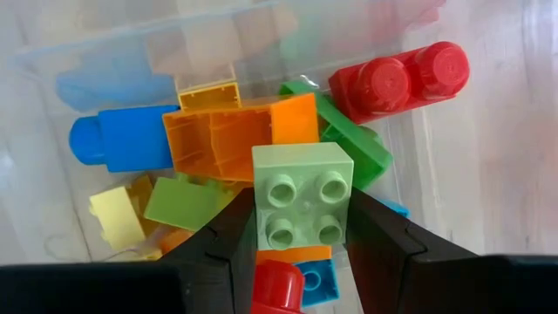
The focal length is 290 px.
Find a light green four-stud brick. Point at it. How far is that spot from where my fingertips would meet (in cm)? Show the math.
Where the fingertips would meet: at (305, 204), depth: about 10.9 cm
Light green four-stud brick: at (303, 205), depth: about 9.4 cm
Forward = object depth - fingertip depth = 9.4 - 10.9 = -1.5 cm
Right of the fingertips: about -0.2 cm
Down from the fingertips: about -0.2 cm
Straight-line distance = sqrt(forward^2 + right^2 + down^2) = sqrt((-1.5)^2 + (-0.2)^2 + (-0.2)^2) = 1.5 cm
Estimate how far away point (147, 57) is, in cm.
16.4
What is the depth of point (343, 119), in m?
0.139
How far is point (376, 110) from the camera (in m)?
0.141
